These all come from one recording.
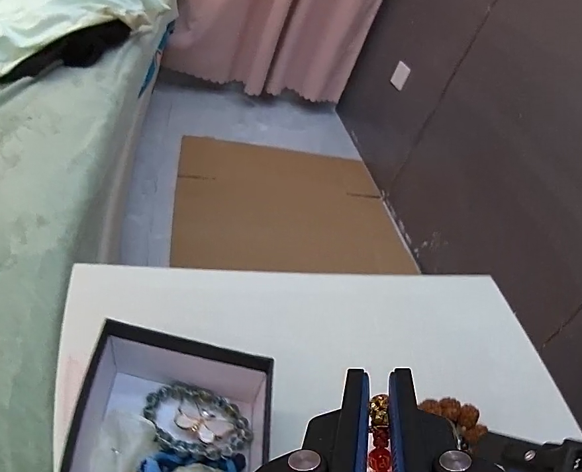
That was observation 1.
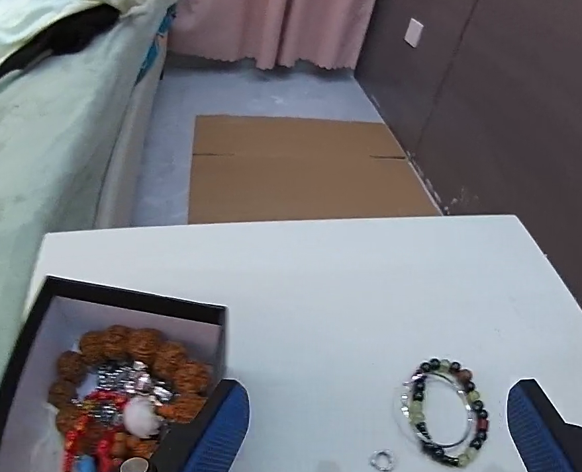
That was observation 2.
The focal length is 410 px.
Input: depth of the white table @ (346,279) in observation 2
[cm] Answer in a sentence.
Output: The distance from the camera to the white table @ (346,279) in observation 2 is 29.1 centimeters.
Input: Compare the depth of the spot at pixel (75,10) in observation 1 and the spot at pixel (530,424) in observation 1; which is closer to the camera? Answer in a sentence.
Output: Weighing the spot at pixel (75,10) in observation 1 against the spot at pixel (530,424) in observation 1 for camera distance, the nearer is the spot at pixel (530,424) in observation 1.
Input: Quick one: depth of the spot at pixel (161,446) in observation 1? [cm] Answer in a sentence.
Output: The camera depth at the spot at pixel (161,446) in observation 1 is 20.9 centimeters.
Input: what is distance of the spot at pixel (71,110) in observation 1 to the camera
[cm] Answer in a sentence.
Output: The z-distance from the camera to the spot at pixel (71,110) in observation 1 is 49.1 centimeters.
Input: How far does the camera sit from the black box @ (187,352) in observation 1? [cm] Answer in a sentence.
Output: The camera sees the black box @ (187,352) in observation 1 at a depth of 22.7 centimeters.
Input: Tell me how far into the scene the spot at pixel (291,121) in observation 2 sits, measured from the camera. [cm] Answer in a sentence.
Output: Seen from the camera, the spot at pixel (291,121) in observation 2 lies at a depth of 136.0 centimeters.
